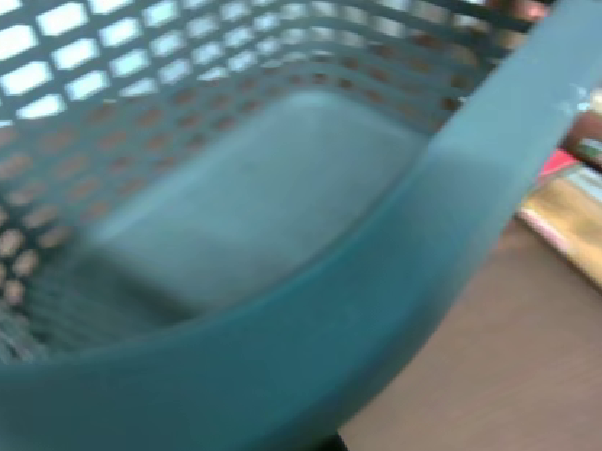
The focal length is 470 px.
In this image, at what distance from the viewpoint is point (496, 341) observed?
36.1 cm

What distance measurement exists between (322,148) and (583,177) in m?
0.235

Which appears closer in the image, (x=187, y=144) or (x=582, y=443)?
(x=582, y=443)

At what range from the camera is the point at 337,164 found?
455mm

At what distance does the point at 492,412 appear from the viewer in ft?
1.067

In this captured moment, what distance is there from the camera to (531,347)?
14.12 inches

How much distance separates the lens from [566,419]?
32.6cm

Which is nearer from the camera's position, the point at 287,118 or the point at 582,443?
the point at 582,443

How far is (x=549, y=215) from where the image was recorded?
0.412 m

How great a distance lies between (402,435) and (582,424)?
0.122 m

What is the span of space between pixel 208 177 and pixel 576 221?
319 millimetres

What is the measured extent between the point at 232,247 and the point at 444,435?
20.4cm

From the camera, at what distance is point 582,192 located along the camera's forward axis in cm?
42.1

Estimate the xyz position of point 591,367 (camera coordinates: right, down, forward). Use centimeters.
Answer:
(20.9, 10.3, 35.1)

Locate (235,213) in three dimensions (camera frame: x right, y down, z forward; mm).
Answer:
(-57, -10, 407)

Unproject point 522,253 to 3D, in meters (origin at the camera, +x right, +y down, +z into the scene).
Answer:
(0.190, 0.024, 0.417)

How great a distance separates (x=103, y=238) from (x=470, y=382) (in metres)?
0.302

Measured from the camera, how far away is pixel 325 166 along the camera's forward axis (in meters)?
0.455

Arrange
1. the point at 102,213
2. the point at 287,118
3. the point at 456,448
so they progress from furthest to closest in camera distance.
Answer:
1. the point at 287,118
2. the point at 102,213
3. the point at 456,448

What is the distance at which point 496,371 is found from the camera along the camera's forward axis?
0.345 meters

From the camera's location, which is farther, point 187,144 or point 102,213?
point 187,144

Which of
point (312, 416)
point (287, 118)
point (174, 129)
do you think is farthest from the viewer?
point (287, 118)

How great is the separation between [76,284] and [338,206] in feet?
0.741
